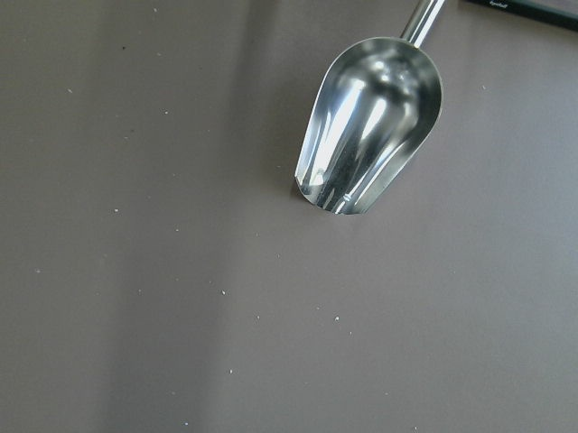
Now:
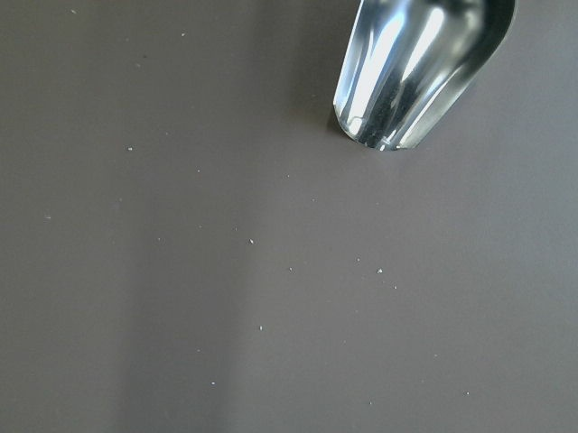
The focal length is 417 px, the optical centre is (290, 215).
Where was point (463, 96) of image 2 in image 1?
[405, 168]
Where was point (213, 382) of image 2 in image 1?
[186, 423]
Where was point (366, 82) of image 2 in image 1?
[323, 157]
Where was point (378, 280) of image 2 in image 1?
[335, 327]
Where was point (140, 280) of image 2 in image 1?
[121, 329]
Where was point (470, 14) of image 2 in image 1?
[406, 104]
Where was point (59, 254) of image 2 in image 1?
[46, 305]
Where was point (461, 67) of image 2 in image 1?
[402, 146]
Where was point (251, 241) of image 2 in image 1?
[223, 292]
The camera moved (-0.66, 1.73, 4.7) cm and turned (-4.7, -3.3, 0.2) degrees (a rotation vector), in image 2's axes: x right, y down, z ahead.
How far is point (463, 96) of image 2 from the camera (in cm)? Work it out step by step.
In image 1: (405, 168)
Lens distortion: small
Corrected for the turn = (405, 168) rotated by (4.7, 3.3, -0.2) degrees = (433, 131)
Parallax in y = 131 - 96 = 35 px
Pixels from centre = 131 - 215 = -84 px
Depth = (focal length * move down - pixels from centre * move ahead) / parallax = (417 * 1.73 - (-84) * 4.7) / 35 = (721.41 - (-394.8)) / 35 = 1116.21 / 35 = 31.9 cm
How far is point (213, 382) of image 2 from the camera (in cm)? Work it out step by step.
In image 1: (186, 423)
Lens distortion: small
Corrected for the turn = (186, 423) rotated by (4.7, 3.3, -0.2) degrees = (215, 380)
Parallax in x = 215 - 213 = 2 px, too small to triangulate
Depth: about 33.7 cm
